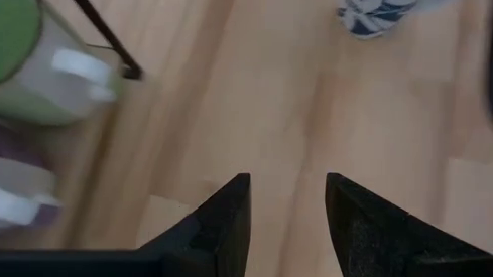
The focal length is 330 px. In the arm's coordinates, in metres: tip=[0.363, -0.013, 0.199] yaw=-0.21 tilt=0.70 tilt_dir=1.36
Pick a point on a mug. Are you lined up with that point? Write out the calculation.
Mug: pixel (20, 72)
Spot straight below the gripper: (276, 231)
Gap right in the image ≈ -0.153 m
Gap up in the image ≈ 0.080 m
Image right, in the arm's axes = (cos(yaw), sin(yaw)) = (cos(-0.21), sin(-0.21)) = (0.978, -0.208)
Image up, in the arm's axes = (-sin(yaw), cos(yaw)) = (0.208, 0.978)
Move = gap right × image right + gap up × image up = -0.153 × (0.978, -0.208) + 0.080 × (0.208, 0.978) = (-0.133, 0.110) m
Target = tip + move = (0.363, -0.013) + (-0.133, 0.110) = (0.230, 0.097) m
Length of the move = √((-0.133)² + 0.110²) = 0.173 m
Lined up (within 0.02 m)? 0.173 ≥ 0.02, so no
